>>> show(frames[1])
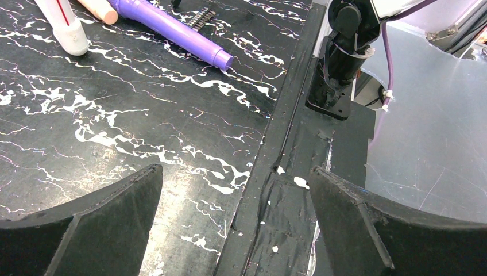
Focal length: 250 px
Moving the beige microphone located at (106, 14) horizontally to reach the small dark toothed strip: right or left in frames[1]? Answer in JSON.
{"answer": "right"}
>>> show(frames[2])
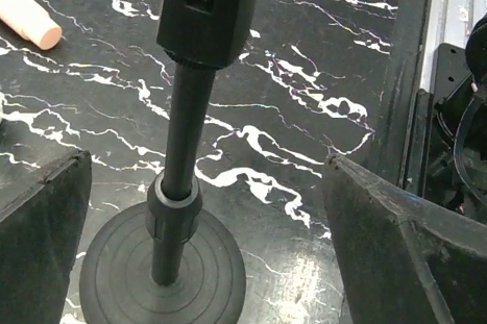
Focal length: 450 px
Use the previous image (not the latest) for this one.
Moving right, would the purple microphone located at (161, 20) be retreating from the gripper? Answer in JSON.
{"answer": false}
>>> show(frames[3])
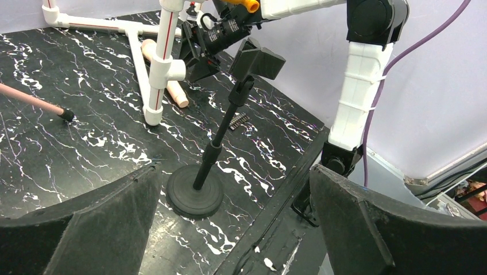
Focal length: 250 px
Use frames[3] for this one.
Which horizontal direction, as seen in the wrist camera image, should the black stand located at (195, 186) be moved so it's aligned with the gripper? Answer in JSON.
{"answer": "right"}
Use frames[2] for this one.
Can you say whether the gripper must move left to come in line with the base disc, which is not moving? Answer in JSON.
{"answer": true}
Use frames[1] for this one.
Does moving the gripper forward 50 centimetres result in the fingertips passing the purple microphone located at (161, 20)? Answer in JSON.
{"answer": true}
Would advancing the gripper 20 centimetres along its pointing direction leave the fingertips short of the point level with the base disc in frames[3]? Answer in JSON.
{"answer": false}
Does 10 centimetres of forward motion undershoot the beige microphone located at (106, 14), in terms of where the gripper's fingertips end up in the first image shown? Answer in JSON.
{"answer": true}
